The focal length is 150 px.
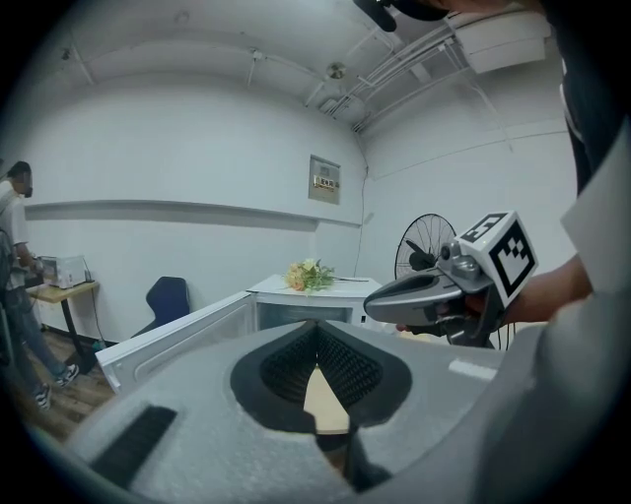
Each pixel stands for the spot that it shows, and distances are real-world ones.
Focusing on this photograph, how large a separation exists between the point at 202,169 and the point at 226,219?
0.513 m

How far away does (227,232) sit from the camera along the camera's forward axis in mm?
1325

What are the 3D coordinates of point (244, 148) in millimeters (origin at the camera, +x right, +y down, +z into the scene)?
(-710, -1013, 1218)

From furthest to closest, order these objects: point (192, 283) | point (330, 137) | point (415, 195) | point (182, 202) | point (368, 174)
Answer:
point (368, 174) → point (330, 137) → point (415, 195) → point (192, 283) → point (182, 202)

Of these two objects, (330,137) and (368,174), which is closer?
(330,137)

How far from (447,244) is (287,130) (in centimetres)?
194.7

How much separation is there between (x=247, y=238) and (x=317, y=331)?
4.952 ft

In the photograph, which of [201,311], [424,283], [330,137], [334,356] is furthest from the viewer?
[330,137]

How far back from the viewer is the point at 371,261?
1.896 m

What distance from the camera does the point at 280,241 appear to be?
160.3cm

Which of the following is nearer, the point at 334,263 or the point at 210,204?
the point at 210,204

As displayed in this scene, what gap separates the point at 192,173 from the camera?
3.298 feet

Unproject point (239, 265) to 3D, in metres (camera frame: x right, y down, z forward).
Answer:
(-0.768, 0.150, 1.390)

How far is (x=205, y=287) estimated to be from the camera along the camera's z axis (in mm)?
1221

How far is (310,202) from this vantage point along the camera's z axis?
1.609m

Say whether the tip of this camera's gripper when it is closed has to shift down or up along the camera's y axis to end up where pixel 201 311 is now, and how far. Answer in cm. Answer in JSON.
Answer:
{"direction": "down", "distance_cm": 6.5}

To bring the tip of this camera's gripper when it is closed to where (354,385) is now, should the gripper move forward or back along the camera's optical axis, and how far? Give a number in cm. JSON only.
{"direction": "back", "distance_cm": 4.8}

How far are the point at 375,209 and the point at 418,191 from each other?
616mm

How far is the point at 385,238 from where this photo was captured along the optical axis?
1.749 meters

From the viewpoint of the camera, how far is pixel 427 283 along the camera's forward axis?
16.1 cm

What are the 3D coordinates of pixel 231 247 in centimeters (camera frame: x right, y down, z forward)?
(-83.2, -2.8, 135.0)

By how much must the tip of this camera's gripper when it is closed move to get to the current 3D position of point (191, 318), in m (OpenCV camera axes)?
(-0.224, 0.065, 0.091)

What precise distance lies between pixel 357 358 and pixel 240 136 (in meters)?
1.814

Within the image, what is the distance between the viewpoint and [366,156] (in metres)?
2.027

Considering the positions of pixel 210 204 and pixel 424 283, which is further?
pixel 210 204

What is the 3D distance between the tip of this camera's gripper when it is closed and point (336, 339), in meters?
0.030

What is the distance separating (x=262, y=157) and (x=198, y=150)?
0.626 metres
